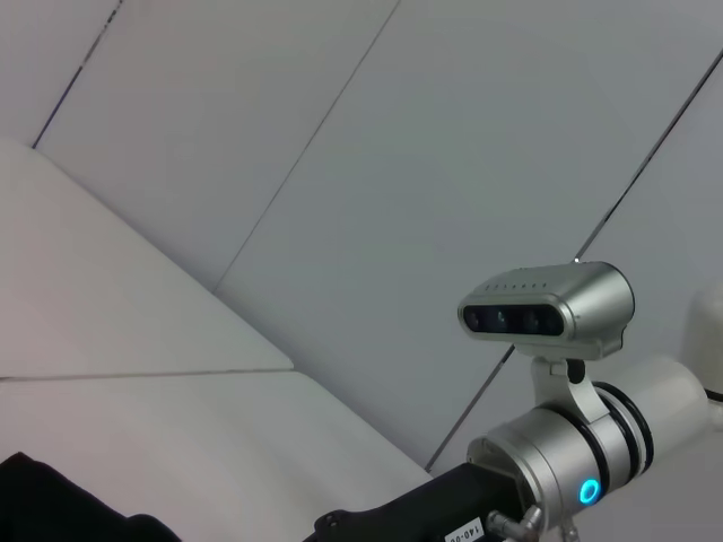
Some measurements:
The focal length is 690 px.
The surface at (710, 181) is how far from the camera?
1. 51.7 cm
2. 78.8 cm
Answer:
2
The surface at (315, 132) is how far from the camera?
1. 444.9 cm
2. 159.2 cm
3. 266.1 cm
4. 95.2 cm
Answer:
4
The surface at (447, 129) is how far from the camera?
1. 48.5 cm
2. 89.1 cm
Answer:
2
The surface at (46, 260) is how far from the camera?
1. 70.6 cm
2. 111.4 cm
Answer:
1
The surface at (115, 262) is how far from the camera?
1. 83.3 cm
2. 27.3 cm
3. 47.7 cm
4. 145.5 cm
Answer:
1
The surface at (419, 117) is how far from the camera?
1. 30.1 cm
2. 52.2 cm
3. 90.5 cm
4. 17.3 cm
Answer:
3
